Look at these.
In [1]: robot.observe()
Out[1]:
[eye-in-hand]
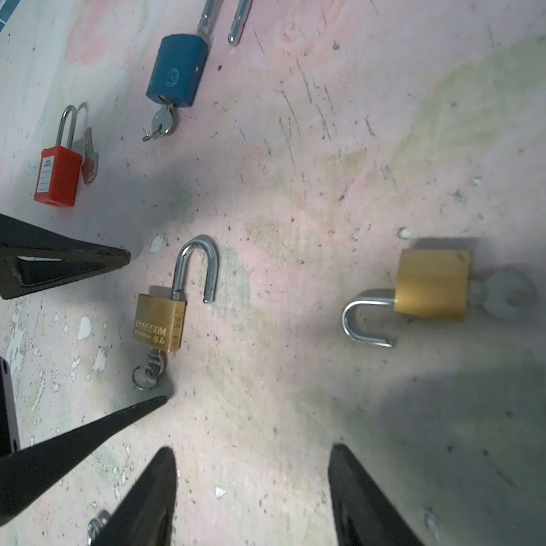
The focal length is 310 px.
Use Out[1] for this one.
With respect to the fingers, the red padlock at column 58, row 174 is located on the left.
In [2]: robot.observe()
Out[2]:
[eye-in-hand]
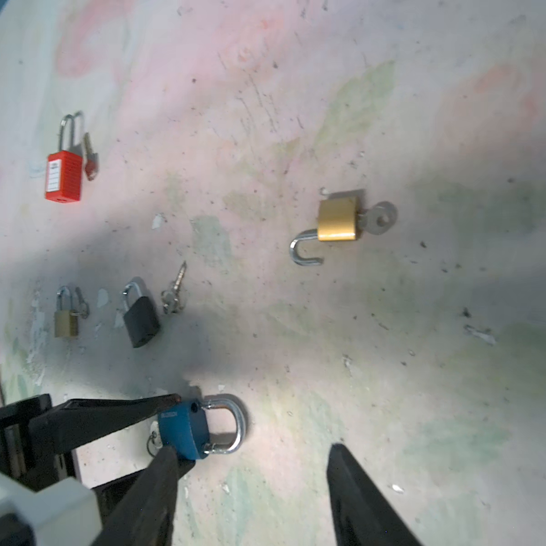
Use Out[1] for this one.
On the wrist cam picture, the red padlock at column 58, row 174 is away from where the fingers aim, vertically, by 4.8 centimeters up.
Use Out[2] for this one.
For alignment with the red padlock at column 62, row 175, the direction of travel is left.
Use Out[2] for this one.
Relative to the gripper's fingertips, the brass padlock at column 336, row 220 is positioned 4.8 centimeters to the right, 4.4 centimeters up and 9.4 centimeters forward.
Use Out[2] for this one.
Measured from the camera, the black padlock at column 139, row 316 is 25.2 centimeters away.
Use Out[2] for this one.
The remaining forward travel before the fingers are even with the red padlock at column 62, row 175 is 27.4 centimeters.
